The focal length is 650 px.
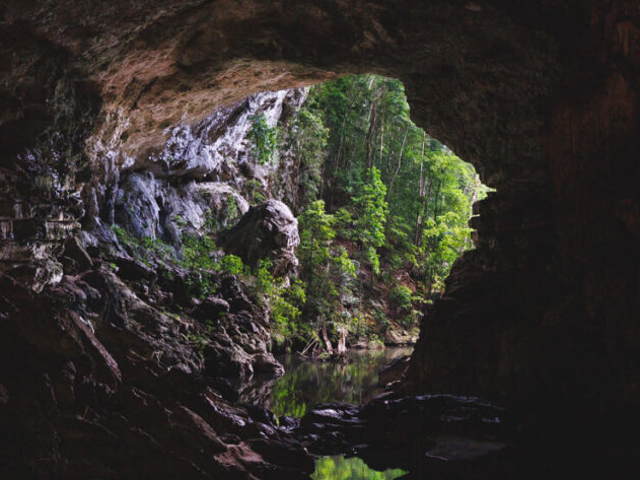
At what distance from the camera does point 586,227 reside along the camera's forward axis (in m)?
9.56

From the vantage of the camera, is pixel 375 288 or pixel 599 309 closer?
pixel 599 309

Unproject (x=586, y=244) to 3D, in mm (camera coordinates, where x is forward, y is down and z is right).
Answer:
(9626, 69, 3779)

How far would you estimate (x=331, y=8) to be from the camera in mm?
9439

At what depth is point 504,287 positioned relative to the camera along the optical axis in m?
12.7

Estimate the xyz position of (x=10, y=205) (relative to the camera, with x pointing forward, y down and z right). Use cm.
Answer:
(877, -48, -429)

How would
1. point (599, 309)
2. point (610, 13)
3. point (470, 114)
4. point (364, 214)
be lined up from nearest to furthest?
point (610, 13) → point (599, 309) → point (470, 114) → point (364, 214)

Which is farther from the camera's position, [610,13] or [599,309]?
[599,309]

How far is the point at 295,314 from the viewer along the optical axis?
803 inches

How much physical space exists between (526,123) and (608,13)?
9.57 feet

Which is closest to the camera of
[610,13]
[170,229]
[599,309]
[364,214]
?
[610,13]

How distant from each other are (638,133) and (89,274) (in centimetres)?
990

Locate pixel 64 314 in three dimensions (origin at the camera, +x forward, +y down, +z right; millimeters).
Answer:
(8717, 1020, -3526)

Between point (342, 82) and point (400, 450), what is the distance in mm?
23345

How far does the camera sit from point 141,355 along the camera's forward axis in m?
9.90

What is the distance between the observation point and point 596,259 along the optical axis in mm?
9410

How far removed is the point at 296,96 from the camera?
24.0m

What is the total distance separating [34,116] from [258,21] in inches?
141

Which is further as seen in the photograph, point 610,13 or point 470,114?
point 470,114

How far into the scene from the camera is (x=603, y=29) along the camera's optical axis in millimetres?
8119

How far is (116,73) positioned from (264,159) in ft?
37.7

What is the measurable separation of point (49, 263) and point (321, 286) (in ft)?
49.4

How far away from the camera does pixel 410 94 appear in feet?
38.8
